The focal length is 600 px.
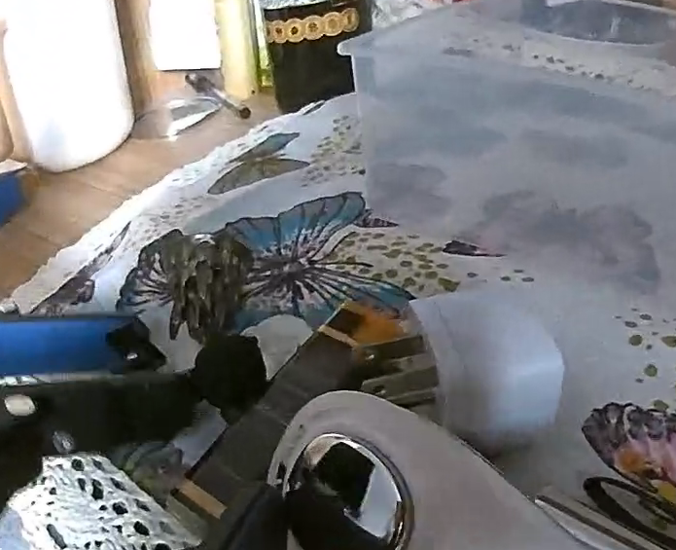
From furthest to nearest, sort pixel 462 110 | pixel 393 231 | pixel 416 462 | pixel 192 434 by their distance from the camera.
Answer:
pixel 393 231, pixel 462 110, pixel 192 434, pixel 416 462

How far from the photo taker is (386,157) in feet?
0.73

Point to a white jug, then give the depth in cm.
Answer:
(50, 46), 32.8 cm

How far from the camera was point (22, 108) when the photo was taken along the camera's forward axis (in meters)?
0.34

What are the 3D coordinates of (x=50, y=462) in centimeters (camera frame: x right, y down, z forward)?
(-8.9, 5.1, 15.9)

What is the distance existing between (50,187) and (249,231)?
0.19 m

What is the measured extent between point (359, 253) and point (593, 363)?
0.10 metres

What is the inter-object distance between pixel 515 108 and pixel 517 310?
0.235 feet

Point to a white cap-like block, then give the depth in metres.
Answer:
(498, 377), 0.127 metres

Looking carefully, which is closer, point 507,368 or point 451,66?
point 507,368

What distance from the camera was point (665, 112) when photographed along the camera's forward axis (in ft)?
0.47

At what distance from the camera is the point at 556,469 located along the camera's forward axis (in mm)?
137

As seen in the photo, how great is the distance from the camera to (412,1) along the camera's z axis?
0.36m

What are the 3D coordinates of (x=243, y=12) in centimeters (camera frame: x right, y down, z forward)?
(-7.4, -18.4, 39.5)

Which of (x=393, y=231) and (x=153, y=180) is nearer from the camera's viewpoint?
(x=393, y=231)

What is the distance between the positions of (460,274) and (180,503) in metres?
0.12

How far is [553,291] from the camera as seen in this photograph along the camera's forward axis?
0.19 m

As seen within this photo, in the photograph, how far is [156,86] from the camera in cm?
46.4

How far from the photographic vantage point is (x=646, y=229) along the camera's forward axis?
0.558ft
